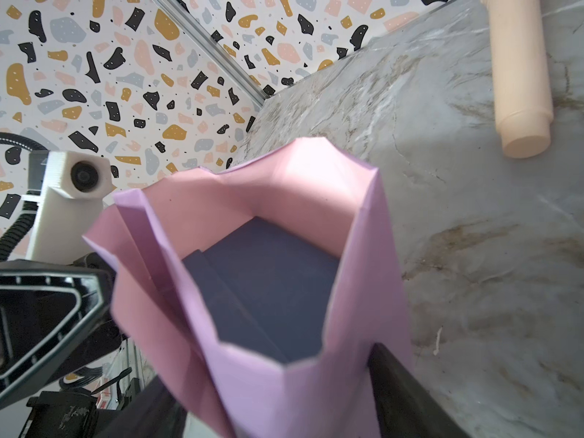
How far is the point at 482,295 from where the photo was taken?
17.5cm

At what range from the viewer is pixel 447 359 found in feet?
0.56

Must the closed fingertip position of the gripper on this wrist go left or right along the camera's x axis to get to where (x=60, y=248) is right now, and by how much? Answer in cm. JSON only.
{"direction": "left", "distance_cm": 16.0}

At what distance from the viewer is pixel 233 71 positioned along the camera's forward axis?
0.73 m

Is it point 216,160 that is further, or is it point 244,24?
point 216,160

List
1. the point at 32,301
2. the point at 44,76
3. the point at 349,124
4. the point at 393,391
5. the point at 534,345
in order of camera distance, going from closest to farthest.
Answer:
the point at 393,391
the point at 32,301
the point at 534,345
the point at 349,124
the point at 44,76

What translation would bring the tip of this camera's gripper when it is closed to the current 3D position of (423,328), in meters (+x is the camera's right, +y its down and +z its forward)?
(0.104, 0.028, 0.095)

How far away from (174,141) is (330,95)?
457 millimetres

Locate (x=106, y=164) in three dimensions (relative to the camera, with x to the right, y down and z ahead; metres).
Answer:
(-0.149, -0.041, 0.189)

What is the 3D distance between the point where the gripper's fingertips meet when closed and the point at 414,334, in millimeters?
142

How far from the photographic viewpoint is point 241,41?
2.100 feet

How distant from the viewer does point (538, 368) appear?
14.3 centimetres

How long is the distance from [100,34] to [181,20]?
0.637 feet

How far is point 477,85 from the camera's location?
25.4 centimetres

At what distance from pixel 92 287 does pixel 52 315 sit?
51mm

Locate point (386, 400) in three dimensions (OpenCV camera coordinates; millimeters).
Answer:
(31, 55, 82)

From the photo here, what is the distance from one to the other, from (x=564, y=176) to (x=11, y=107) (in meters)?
0.86

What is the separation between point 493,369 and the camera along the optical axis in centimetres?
15.5

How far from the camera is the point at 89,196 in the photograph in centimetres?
18.0

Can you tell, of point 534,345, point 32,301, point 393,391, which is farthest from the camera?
point 534,345

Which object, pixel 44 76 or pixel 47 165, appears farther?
pixel 44 76

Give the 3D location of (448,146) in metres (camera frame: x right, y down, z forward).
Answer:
(0.152, -0.066, 0.245)

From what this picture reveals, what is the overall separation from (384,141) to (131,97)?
64.0cm

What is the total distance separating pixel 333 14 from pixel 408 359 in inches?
22.23

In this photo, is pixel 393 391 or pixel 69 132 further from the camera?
pixel 69 132

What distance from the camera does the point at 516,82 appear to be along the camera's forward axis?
0.20m

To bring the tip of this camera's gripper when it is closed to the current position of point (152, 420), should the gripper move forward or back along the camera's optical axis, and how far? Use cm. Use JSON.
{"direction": "back", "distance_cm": 2.9}
